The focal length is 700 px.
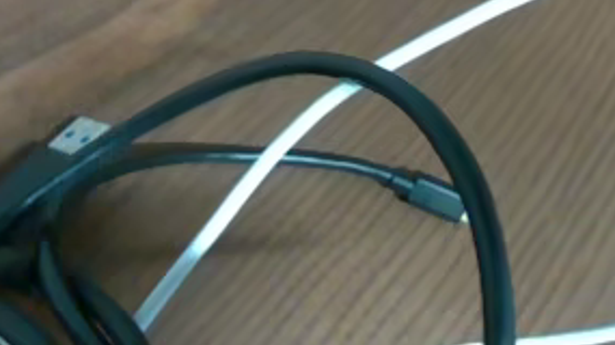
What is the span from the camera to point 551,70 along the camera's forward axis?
253 millimetres

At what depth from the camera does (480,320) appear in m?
0.204

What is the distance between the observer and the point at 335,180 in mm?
208

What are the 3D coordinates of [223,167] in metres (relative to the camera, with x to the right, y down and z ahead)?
(-0.022, -0.001, 0.200)

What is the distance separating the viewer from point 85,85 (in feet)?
0.647

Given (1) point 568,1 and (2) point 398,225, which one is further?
(1) point 568,1

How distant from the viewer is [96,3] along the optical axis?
8.18 inches

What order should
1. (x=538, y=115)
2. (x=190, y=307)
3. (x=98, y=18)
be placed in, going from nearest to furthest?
(x=190, y=307)
(x=98, y=18)
(x=538, y=115)

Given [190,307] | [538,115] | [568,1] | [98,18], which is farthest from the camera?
[568,1]

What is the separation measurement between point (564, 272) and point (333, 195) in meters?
0.082

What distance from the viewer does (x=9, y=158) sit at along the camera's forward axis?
0.184 m

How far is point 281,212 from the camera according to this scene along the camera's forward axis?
200mm

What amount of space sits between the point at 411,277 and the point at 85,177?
92mm

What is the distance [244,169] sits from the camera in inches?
7.93

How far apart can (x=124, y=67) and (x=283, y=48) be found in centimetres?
4.7

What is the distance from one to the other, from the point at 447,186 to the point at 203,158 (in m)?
0.074

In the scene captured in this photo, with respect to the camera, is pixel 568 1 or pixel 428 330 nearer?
pixel 428 330

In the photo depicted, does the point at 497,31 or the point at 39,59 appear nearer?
the point at 39,59

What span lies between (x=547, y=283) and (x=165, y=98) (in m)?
0.129

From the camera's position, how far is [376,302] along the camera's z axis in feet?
0.647

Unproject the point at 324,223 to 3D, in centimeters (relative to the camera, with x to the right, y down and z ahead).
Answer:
(0.6, 1.5, 20.2)

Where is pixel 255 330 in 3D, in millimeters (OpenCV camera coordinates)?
(-13, 41, 185)

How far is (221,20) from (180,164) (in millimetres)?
49
